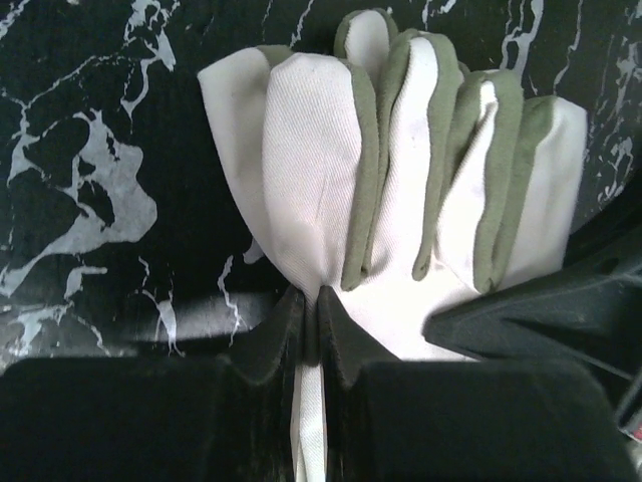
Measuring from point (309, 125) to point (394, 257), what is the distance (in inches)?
2.35

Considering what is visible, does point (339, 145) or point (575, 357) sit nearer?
point (339, 145)

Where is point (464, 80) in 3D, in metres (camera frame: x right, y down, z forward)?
(0.056, -0.060, 0.144)

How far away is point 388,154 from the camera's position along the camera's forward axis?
5.09 inches

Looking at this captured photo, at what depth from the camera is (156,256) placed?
0.131 metres

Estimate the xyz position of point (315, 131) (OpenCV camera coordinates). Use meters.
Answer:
(0.001, -0.034, 0.117)

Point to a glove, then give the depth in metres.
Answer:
(401, 201), 0.136 metres

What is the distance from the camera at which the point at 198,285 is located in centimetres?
14.1

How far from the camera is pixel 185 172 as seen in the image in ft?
0.421

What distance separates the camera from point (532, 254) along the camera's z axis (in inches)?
6.52

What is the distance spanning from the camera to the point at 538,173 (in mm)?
156

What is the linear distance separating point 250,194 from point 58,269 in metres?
0.063

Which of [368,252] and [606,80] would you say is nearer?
[368,252]

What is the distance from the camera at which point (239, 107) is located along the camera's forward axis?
122mm

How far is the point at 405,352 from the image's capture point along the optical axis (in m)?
0.183

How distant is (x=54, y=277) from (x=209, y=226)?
49 millimetres

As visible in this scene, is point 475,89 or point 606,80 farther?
point 606,80

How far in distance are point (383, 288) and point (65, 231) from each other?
0.112 metres
